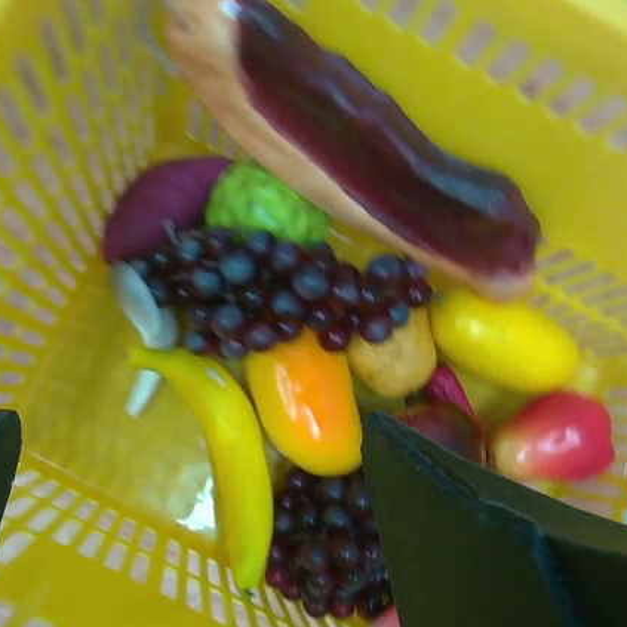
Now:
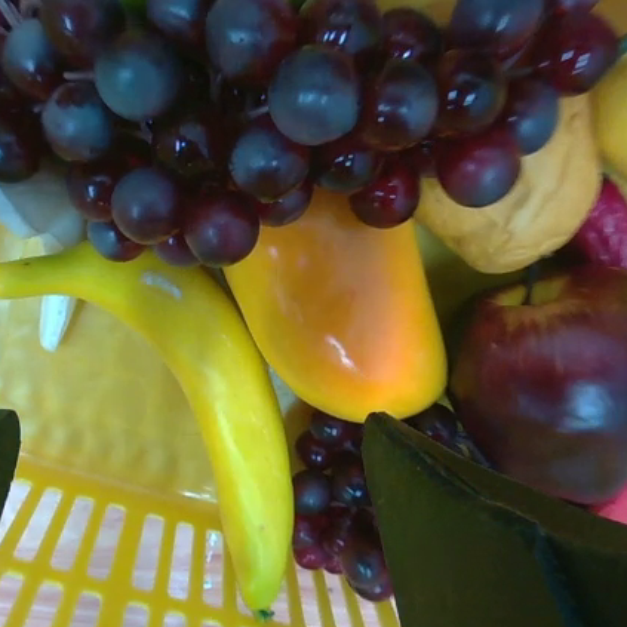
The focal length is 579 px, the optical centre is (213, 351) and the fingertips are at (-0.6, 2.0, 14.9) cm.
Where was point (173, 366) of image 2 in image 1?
[211, 426]
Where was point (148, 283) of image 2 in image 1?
[208, 374]
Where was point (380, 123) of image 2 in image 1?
[335, 296]
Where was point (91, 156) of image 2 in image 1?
[209, 295]
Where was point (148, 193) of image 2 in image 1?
[231, 314]
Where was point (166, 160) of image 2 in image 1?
[241, 302]
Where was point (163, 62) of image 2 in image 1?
[252, 262]
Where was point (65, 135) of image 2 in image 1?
[202, 284]
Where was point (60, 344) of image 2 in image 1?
[139, 414]
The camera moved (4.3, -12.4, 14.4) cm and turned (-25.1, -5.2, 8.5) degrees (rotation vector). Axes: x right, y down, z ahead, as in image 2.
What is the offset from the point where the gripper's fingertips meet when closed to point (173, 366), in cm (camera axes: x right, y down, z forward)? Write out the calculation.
Same point in image 1: (211, 426)
Lens distortion: small
Corrected for the turn = (211, 426) rotated by (25.1, 5.2, -8.5) degrees = (257, 162)
Disparity in y = 162 - 366 = -204 px
Pixels from centre = 162 - 351 = -189 px
Depth = (focal length · move down - pixels from centre · move ahead) / disparity = (579 · (-12.4) - (-189) · 14.4) / (-204) = (-7179.6 - (-2721.6)) / (-204) = -4458 / (-204) = 21.9 cm
Right of the camera = (x - centre x) · depth / focal length = (173 - 213) · 21.9 / 579 = -1.5 cm
Down from the camera = (y - centre y) · depth / focal length = (366 - 351) · 21.9 / 579 = 0.6 cm
Offset = (right, down, depth) - fingertips = (-1.5, 0.6, 21.9) - (-0.6, 2.0, 14.9) = (-0.9, -1.4, 7.0) cm
Would the fingertips close on that exact spot? no
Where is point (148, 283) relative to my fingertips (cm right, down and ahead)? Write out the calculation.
Same point in image 1: (208, 374)
Lens distortion: small
Corrected for the turn = (208, 374) rotated by (25.1, 5.2, -8.5) degrees = (247, 104)
Disparity in y = 104 - 283 = -179 px
Pixels from centre = 104 - 351 = -247 px
Depth = (focal length · move down - pixels from centre · move ahead) / disparity = (579 · (-12.4) - (-247) · 14.4) / (-179) = (-7179.6 - (-3556.8)) / (-179) = -3622.8 / (-179) = 20.2 cm
Right of the camera = (x - centre x) · depth / focal length = (148 - 213) · 20.2 / 579 = -2.3 cm
Down from the camera = (y - centre y) · depth / focal length = (283 - 351) · 20.2 / 579 = -2.4 cm
Offset = (right, down, depth) - fingertips = (-2.3, -2.4, 20.2) - (-0.6, 2.0, 14.9) = (-1.7, -4.4, 5.3) cm
Would the fingertips close on that exact spot? no
